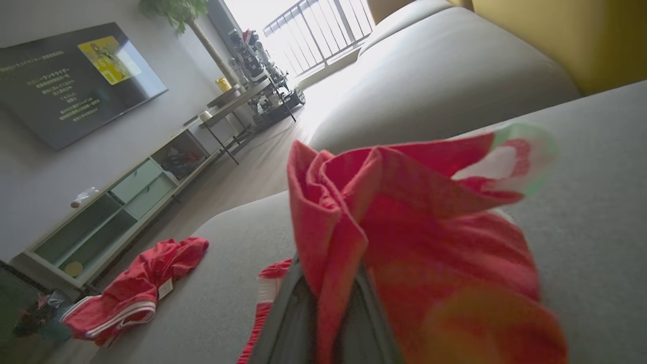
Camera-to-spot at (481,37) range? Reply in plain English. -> Approximately 0.6 m.
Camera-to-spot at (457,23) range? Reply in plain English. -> Approximately 0.8 m.
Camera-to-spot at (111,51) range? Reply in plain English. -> Approximately 2.2 m.
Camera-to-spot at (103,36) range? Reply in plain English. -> Approximately 2.2 m.
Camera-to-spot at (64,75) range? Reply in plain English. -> Approximately 1.9 m.
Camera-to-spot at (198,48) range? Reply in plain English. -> Approximately 3.1 m.
